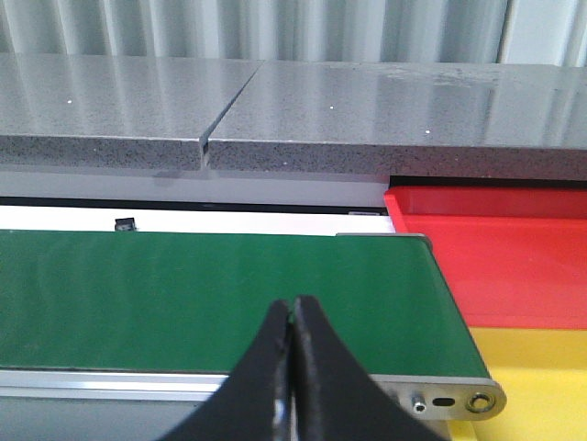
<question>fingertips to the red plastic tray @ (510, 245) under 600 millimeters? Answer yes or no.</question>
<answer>Yes.</answer>
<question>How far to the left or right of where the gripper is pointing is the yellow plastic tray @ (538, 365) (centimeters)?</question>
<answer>17.7 to the right</answer>
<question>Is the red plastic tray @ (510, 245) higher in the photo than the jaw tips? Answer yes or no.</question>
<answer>Yes.</answer>
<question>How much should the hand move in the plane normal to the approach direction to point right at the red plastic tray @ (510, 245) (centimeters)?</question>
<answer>23.3 to the right; 13.9 down</answer>
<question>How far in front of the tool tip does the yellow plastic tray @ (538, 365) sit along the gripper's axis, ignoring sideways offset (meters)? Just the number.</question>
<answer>0.176</answer>
